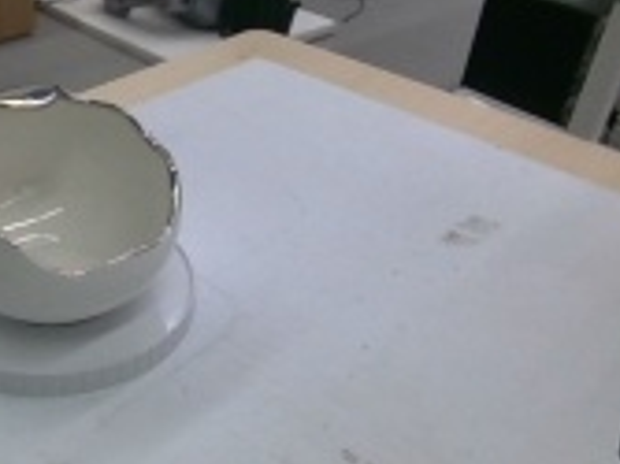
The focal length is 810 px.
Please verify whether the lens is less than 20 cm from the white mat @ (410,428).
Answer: No.
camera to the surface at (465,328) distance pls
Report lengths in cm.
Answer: Somewhere near 49.9 cm.
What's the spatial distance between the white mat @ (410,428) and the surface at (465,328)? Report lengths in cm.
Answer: I'd say 9.8 cm.
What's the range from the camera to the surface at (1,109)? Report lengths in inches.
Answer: The depth is 16.1 in.
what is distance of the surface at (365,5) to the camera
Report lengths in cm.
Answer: Approximately 322.9 cm.
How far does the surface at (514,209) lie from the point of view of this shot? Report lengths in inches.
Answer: Estimated at 24.9 in.
